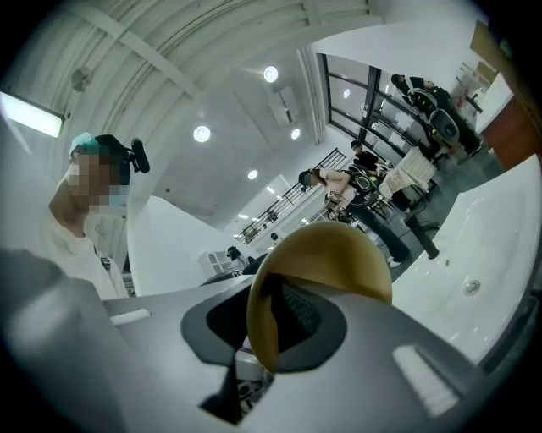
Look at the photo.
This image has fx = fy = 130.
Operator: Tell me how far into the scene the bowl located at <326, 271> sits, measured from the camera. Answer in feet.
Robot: 0.4 feet
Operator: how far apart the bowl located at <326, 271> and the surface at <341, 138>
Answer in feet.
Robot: 22.2 feet
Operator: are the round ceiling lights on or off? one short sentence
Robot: The round ceiling lights are on.
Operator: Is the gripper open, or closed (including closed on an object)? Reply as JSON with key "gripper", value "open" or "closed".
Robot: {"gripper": "closed"}
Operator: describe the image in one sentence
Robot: A fisheye wrist view of a gripper with a yellowish-tan, bowl-like object at its jaws, a white basin on the right, and several people in a bright, high-ceilinged room.
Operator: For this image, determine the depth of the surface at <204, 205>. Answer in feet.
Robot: 20.8 feet
